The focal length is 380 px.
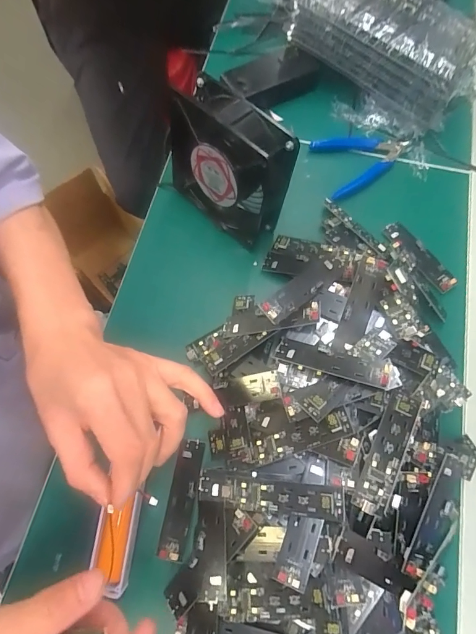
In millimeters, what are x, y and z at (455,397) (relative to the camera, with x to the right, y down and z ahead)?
(190, 70, 334)

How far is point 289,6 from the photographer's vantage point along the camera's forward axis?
1.714 feet

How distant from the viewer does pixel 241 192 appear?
1.165ft

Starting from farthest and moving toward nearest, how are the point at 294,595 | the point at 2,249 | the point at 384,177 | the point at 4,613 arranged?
1. the point at 384,177
2. the point at 2,249
3. the point at 294,595
4. the point at 4,613

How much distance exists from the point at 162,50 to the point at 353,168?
595 millimetres

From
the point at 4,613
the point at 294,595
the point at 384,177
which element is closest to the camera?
the point at 4,613

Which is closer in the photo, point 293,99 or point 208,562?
point 208,562

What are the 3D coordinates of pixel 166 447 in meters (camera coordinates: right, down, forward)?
(-0.053, 0.096, 0.282)

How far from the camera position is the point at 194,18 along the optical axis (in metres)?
0.697

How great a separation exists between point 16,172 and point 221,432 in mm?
292

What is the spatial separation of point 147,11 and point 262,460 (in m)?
0.837

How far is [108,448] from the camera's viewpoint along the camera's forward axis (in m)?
0.242

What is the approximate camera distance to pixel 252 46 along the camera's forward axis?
1.673 feet

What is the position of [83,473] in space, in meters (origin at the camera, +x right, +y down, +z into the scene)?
(-0.106, 0.108, 0.262)

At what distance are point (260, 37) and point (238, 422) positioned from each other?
0.510m

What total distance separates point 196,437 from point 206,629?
136 mm

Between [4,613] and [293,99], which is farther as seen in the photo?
[293,99]

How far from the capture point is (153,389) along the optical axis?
278 mm

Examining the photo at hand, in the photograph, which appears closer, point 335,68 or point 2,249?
point 2,249

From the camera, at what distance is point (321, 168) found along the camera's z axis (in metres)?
0.449

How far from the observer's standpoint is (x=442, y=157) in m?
0.452

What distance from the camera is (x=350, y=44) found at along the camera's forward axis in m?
0.425

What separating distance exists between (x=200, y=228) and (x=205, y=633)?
0.358 metres
